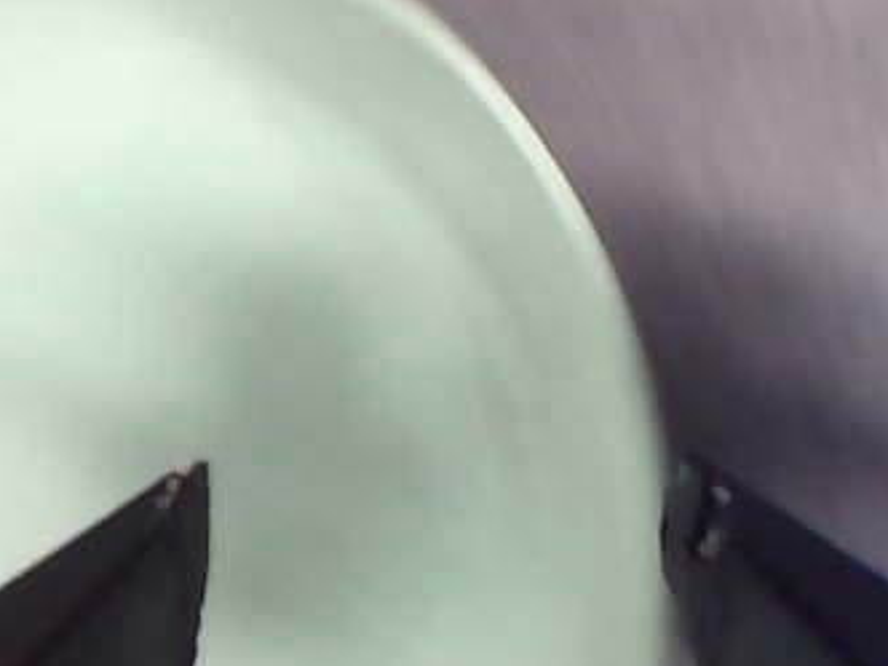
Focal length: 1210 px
The plate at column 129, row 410: left or right of the hand?
Answer:
left
What's the remaining forward stroke to the plate, in centimeters?
Answer:
8.0 cm
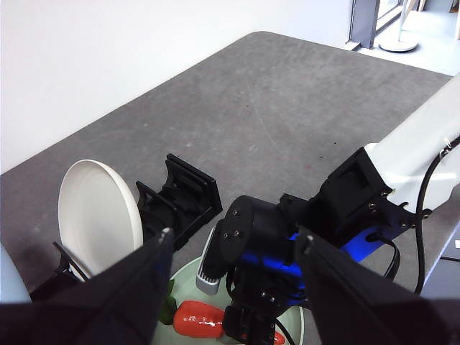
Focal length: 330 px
The cream-white plate at column 97, row 215: left or right of the hand?
Answer:
left
What's the remaining forward stroke to the cream-white plate at column 97, row 215, in centimeters?
Answer:
32.7 cm
